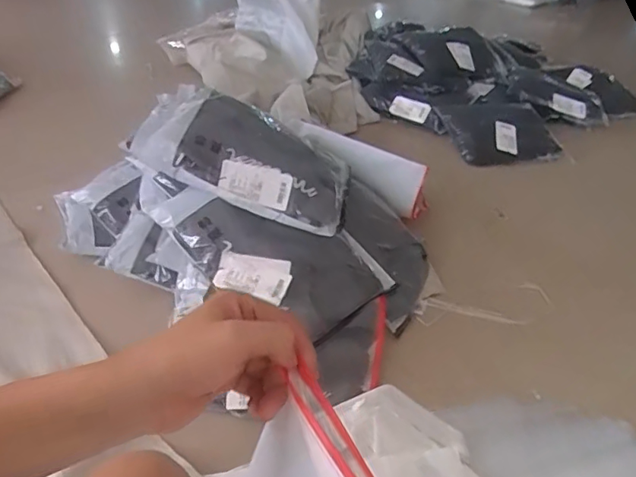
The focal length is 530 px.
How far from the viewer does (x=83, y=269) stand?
1062mm

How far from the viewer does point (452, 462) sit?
0.721 m

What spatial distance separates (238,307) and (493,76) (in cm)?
183.8

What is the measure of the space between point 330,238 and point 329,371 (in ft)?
0.770

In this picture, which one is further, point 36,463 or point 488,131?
point 488,131

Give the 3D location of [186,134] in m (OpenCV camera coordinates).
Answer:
(-0.226, -0.180, 0.909)

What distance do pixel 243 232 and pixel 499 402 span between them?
0.508 m

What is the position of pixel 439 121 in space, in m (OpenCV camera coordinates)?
(0.393, -0.379, 1.707)

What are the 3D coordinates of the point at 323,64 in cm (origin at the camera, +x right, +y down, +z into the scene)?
(2.0, -65.1, 197.5)

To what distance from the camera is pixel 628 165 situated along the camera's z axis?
164.3 centimetres

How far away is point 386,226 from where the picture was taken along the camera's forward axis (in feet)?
3.519

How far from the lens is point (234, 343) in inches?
13.66

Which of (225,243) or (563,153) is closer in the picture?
(225,243)

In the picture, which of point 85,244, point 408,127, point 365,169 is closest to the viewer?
point 85,244

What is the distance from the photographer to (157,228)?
3.240 feet

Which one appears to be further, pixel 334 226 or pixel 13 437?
pixel 334 226

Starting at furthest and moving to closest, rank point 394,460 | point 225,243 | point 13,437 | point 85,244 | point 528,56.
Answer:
1. point 528,56
2. point 85,244
3. point 225,243
4. point 394,460
5. point 13,437

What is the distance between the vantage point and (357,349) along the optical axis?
87.1 cm

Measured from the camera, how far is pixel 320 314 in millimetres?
898

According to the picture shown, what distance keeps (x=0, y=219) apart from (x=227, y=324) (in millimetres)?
979

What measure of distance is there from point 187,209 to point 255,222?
119 mm

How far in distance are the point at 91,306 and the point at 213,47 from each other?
1.258 m

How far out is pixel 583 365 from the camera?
3.094 ft
